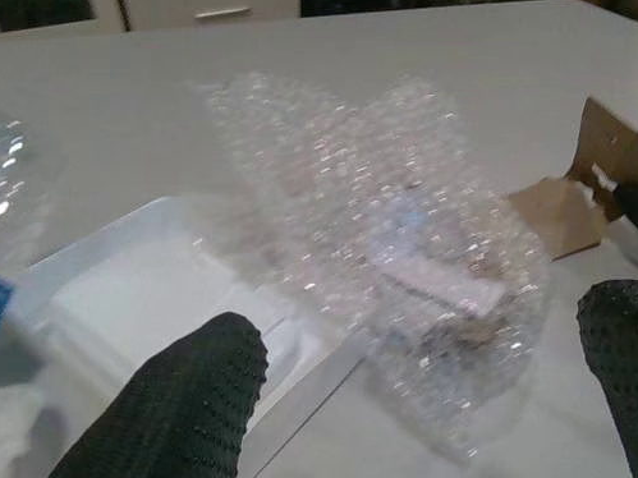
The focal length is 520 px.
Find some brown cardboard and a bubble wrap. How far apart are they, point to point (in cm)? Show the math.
Brown cardboard: at (615, 152), depth: about 31.1 cm
Bubble wrap: at (389, 230), depth: about 25.6 cm
Difference across the image: about 14.7 cm
Depth difference = 31.1 - 25.6 = 5.5 cm
Straight-line distance = sqrt(difference across the image^2 + depth difference^2) = sqrt(14.7^2 + 5.5^2) = 15.7 cm
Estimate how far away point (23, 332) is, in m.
0.222
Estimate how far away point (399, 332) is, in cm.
23.1
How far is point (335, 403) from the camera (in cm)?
22.6
